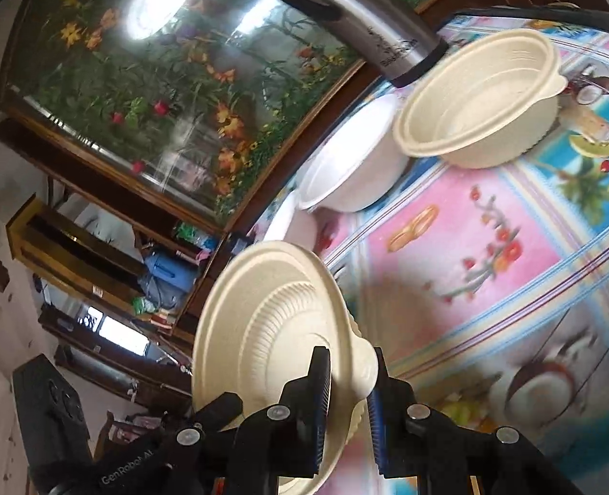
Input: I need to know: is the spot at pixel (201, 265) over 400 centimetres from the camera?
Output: no
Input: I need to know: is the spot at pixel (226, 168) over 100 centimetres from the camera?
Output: yes
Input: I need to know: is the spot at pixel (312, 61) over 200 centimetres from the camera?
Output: no
